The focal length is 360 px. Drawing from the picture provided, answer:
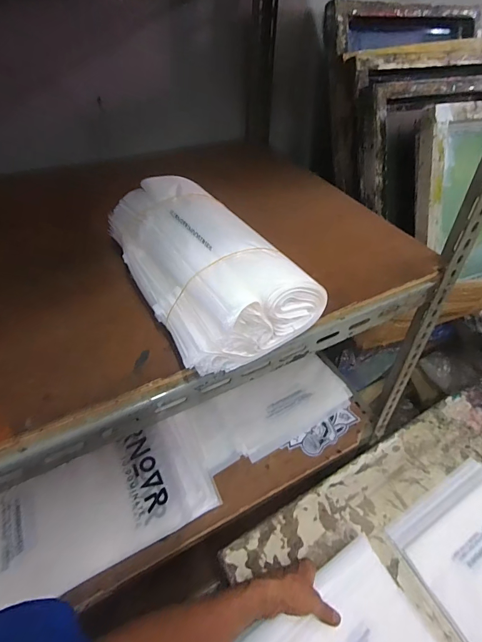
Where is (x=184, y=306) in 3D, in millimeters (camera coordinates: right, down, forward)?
(-52, -18, 348)

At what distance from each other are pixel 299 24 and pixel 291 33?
1.01 inches

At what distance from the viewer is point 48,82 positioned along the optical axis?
0.605 meters

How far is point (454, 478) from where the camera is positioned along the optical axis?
2.340 ft

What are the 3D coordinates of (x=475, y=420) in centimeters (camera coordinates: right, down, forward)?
(52.4, 21.1, 79.8)

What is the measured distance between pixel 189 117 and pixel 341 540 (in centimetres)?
93.8

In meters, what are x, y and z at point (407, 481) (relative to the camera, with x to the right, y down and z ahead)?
(0.327, 0.302, 0.721)

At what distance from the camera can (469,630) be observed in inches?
22.29

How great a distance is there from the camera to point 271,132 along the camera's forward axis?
2.677 feet

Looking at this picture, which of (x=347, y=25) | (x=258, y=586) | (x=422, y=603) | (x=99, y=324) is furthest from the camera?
(x=347, y=25)

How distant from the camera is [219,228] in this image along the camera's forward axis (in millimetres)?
378

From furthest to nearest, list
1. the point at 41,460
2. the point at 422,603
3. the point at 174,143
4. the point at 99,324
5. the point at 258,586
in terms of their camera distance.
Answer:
the point at 174,143
the point at 422,603
the point at 258,586
the point at 99,324
the point at 41,460

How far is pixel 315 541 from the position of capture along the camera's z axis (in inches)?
25.99

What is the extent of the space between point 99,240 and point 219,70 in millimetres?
502

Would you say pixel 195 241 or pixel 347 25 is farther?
pixel 347 25

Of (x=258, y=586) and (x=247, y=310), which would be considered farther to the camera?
(x=258, y=586)

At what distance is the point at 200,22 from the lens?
68.8 centimetres

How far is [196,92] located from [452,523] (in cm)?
102.5

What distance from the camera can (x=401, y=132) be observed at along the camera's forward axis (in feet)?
2.440

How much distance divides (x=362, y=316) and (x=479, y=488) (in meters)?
0.497

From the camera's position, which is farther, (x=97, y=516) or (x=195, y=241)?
(x=97, y=516)

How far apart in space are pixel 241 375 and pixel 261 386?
416mm

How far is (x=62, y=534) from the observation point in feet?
2.102
